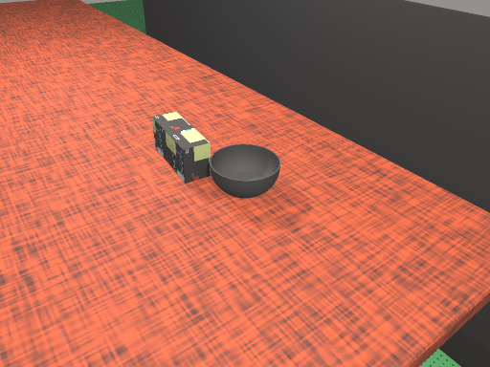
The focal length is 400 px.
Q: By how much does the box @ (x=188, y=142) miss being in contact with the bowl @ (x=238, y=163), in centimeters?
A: 0.8 cm
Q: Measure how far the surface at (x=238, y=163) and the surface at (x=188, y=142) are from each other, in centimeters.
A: 7.7 cm
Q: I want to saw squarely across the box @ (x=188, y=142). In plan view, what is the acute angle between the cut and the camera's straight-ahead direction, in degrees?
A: 59°
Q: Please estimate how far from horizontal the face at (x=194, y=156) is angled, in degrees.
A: 90°
